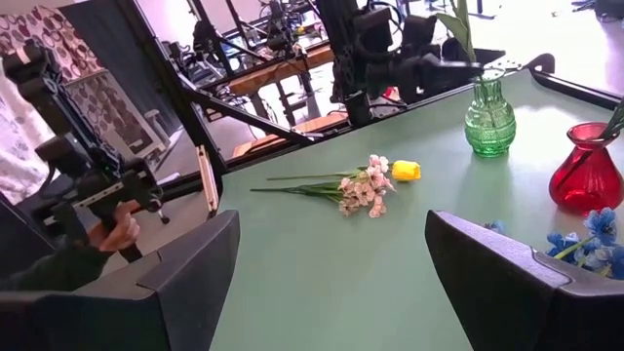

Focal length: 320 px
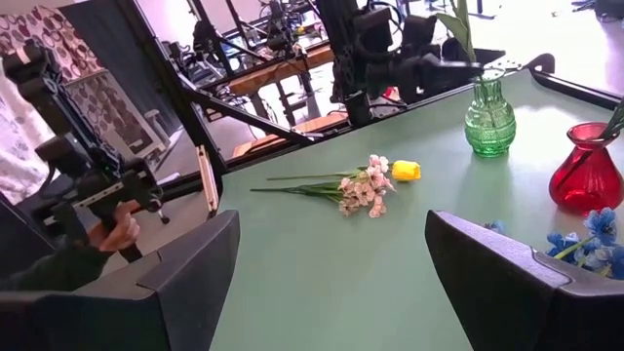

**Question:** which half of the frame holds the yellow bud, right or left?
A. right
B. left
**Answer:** A

